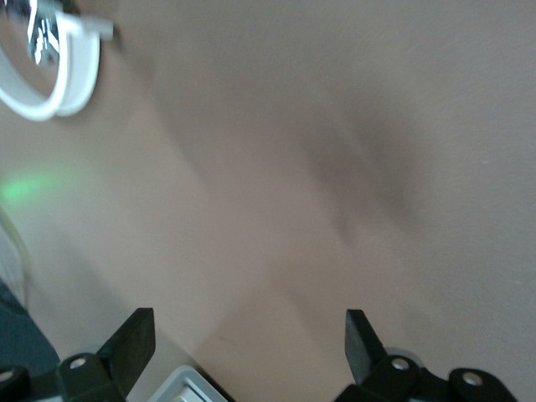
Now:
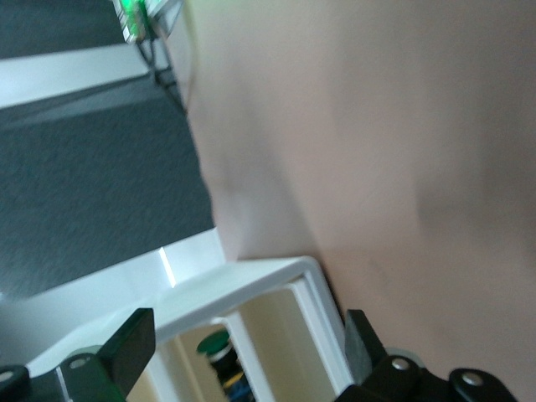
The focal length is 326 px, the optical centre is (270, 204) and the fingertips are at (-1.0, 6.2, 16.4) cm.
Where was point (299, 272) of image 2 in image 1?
[179, 382]
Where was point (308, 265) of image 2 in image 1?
[185, 373]
